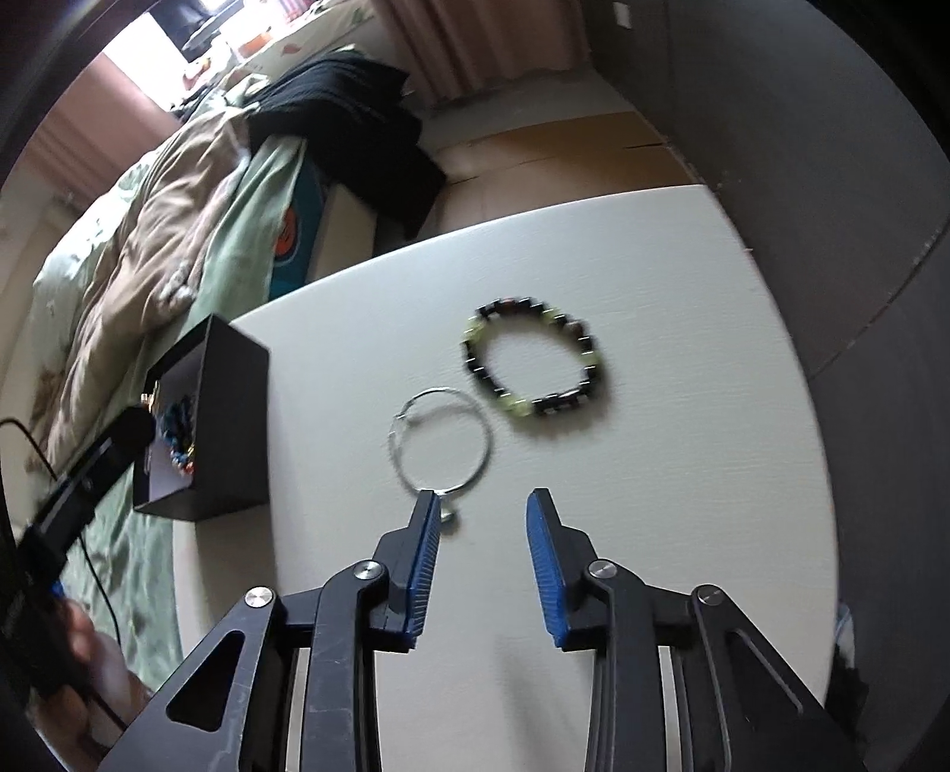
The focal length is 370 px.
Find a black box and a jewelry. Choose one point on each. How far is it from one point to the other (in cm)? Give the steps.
Black box: at (215, 366), depth ≈ 17.8 cm
Jewelry: at (509, 306), depth ≈ 17.9 cm
Difference in the image plane ≈ 17.7 cm
Depth difference = 17.9 - 17.8 = 0.1 cm
Distance = sqrt(difference in the image plane^2 + depth difference^2) = sqrt(17.7^2 + 0.1^2) = 17.7 cm
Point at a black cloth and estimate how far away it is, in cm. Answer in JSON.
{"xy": [344, 129], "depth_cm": 54.7}
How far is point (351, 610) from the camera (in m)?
0.063
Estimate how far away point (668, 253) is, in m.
0.163
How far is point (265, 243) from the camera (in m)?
0.403
